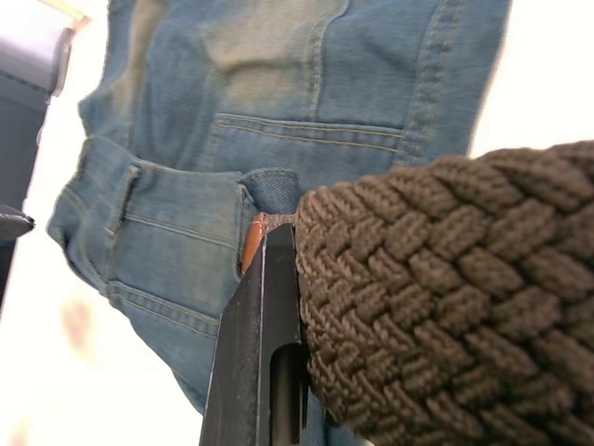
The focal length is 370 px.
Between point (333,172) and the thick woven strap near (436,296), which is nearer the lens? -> the thick woven strap near (436,296)
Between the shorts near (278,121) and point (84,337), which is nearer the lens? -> the shorts near (278,121)
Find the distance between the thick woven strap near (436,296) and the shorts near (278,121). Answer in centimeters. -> 18.4 cm
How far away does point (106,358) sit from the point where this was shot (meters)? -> 0.322 m
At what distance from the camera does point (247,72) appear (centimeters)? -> 25.1 cm
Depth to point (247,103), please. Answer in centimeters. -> 24.4 cm
